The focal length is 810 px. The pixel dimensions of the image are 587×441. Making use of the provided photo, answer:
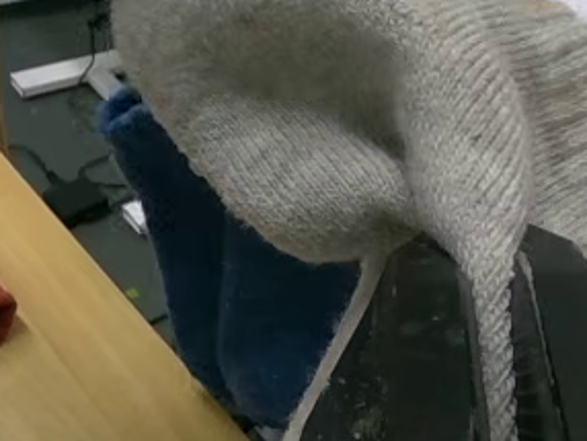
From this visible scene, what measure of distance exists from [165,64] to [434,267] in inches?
1.89

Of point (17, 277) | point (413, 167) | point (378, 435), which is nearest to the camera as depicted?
point (378, 435)

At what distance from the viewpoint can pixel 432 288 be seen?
0.246 ft

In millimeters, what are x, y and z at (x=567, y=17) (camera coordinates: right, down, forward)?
(35, -26, 98)

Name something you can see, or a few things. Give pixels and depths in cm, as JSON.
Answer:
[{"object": "grey sock", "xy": [366, 95], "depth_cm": 9.6}]

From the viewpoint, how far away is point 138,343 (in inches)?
12.43

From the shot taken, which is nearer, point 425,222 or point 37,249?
point 425,222

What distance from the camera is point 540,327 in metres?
0.069

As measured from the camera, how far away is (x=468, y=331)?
69 millimetres

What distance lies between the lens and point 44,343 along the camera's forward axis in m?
0.314

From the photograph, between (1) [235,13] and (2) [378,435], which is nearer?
(2) [378,435]

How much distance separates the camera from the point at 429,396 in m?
0.065

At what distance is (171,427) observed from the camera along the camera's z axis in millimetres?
287

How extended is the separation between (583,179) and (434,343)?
4.0 centimetres

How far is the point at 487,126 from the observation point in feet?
0.282

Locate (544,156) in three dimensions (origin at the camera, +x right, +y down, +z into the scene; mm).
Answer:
(31, -8, 95)

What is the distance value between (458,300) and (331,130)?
3.4cm
